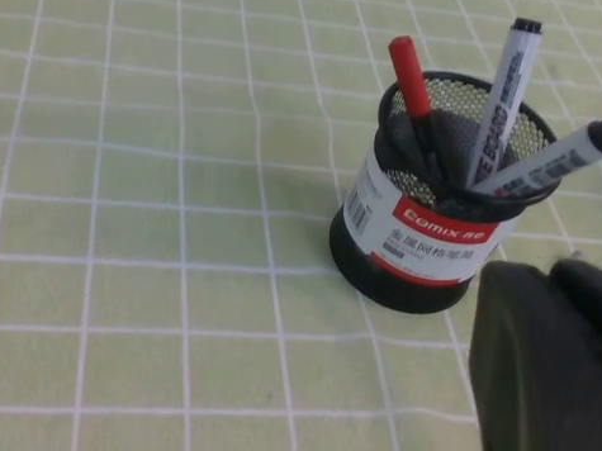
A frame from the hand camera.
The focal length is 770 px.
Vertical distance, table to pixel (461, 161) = 7 cm
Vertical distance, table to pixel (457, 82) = 10 cm
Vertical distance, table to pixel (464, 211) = 8 cm
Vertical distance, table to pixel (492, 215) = 8 cm
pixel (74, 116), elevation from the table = 0 cm
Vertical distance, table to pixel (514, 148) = 8 cm
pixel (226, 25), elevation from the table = 0 cm
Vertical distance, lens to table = 32 cm
